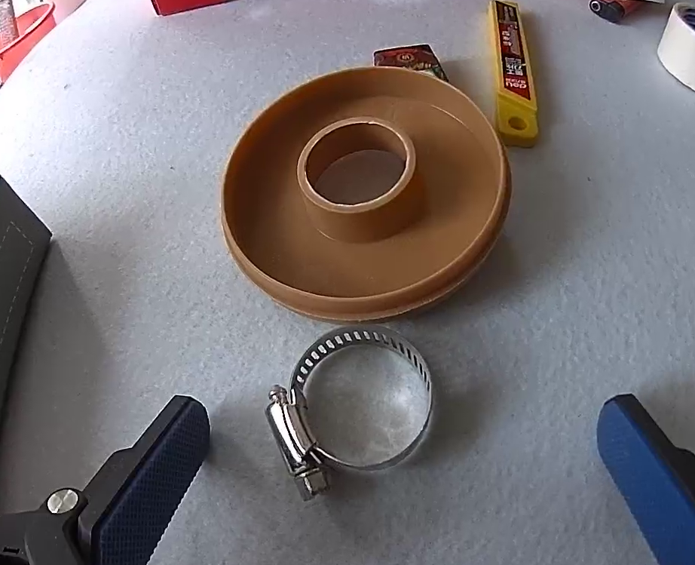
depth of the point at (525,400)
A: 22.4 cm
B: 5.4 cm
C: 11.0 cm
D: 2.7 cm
C
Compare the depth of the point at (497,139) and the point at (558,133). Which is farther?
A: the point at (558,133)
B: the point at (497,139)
A
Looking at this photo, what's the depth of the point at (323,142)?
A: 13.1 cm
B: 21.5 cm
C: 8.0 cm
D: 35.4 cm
A
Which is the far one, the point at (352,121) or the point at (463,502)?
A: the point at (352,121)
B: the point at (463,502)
A
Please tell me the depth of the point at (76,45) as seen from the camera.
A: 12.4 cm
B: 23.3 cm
B
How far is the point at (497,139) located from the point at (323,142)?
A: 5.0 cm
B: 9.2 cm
A
